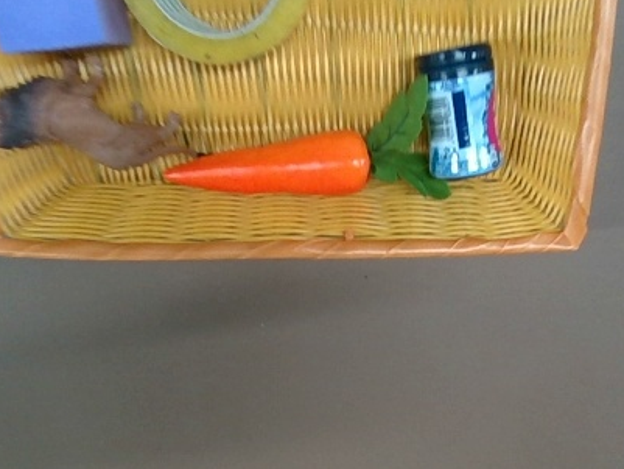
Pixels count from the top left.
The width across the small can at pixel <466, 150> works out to 4.1 cm.
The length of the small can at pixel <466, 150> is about 7.7 cm.
